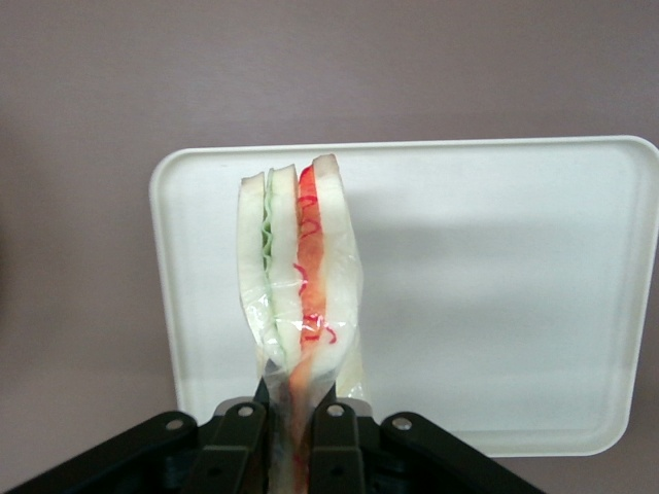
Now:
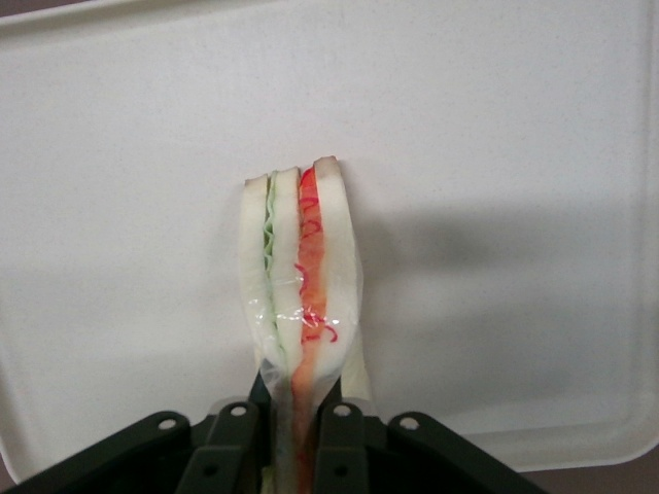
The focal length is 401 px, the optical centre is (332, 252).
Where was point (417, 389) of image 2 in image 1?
[469, 398]
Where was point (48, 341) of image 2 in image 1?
[225, 345]
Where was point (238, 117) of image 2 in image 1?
[385, 218]
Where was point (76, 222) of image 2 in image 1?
hidden
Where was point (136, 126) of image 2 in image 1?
hidden
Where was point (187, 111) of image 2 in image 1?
[353, 210]
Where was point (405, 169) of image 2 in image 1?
[483, 261]
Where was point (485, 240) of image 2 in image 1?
[526, 309]
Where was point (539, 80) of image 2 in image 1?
[571, 220]
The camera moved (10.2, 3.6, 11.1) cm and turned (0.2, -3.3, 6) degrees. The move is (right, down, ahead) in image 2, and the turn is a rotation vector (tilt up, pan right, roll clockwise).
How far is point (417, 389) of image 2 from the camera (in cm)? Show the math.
Match in image 1: (469, 398)
Lens distortion: small
Corrected for the turn = (469, 398) rotated by (-0.2, 3.3, -6) degrees = (511, 386)
Disparity in x = 511 - 417 = 94 px
Pixels from centre = 511 - 332 = 179 px
Depth = (focal length * move right - pixels from centre * move ahead) / disparity = (401 * 10.2 - 179 * 11.1) / 94 = (4090.2 - 1986.9) / 94 = 2103.3 / 94 = 22.4 cm
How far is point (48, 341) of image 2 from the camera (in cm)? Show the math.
Match in image 1: (225, 345)
Lens distortion: small
Corrected for the turn = (225, 345) rotated by (-0.2, 3.3, -6) degrees = (259, 355)
Disparity in x = 259 - 48 = 211 px
Pixels from centre = 259 - 332 = -73 px
Depth = (focal length * move right - pixels from centre * move ahead) / disparity = (401 * 10.2 - (-73) * 11.1) / 211 = (4090.2 - (-810.3)) / 211 = 4900.5 / 211 = 23.2 cm
